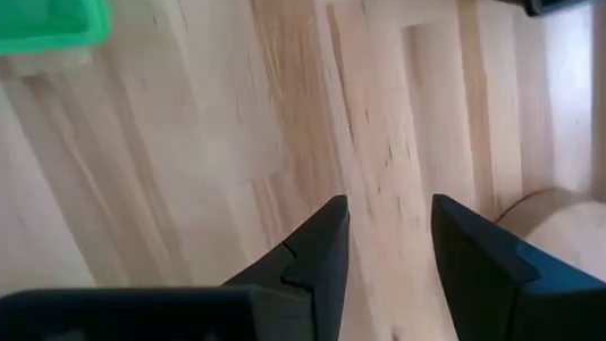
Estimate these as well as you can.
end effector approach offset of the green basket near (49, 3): 5.9 cm.
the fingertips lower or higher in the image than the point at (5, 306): Higher.
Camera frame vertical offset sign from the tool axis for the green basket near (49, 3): Up.
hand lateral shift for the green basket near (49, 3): 13.3 cm to the left.
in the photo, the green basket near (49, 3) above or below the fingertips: Above.
